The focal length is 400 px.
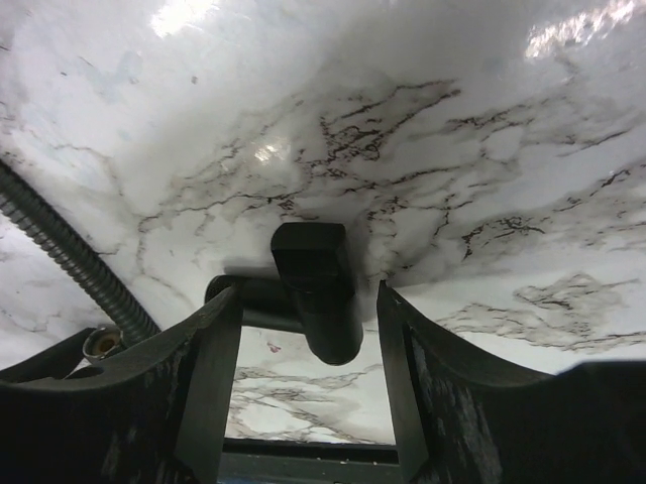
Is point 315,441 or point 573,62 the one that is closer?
point 573,62

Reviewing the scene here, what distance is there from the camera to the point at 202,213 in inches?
6.03

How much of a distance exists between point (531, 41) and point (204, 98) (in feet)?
0.29

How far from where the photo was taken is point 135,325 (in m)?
0.21

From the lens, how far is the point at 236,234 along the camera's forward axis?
0.16m

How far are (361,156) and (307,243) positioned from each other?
0.03 m

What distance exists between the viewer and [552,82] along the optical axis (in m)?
0.10

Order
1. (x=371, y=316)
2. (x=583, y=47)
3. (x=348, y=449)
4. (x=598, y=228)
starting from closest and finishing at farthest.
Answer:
1. (x=583, y=47)
2. (x=598, y=228)
3. (x=371, y=316)
4. (x=348, y=449)

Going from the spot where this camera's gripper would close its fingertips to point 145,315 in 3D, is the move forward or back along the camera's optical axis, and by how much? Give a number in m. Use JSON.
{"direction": "forward", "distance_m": 0.063}

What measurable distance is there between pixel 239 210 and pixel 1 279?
0.590 feet

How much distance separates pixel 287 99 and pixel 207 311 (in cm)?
6.6

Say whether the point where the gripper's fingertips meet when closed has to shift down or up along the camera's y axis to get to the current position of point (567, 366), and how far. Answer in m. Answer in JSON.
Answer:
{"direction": "down", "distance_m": 0.031}

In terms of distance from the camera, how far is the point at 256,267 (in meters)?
0.17

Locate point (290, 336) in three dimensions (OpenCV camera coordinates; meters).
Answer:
(-0.018, 0.046, 0.196)

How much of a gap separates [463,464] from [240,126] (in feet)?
0.35

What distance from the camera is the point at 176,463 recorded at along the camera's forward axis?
82 mm

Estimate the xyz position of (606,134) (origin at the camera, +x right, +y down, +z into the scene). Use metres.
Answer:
(0.072, -0.028, 0.100)

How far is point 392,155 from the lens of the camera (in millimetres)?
118

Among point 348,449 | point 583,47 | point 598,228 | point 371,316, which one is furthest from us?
point 348,449

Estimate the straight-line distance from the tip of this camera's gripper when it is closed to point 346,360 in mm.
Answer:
34

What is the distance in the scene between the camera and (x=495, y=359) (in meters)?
0.08

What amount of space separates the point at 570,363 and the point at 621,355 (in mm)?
18

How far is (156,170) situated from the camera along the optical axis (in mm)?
144

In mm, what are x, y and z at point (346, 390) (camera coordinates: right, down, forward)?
(12, 81, 219)

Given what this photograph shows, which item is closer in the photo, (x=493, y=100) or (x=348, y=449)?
(x=493, y=100)

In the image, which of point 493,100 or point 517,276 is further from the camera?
point 517,276

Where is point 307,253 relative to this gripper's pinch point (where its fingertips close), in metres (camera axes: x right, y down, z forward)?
(0.000, -0.017, -0.019)
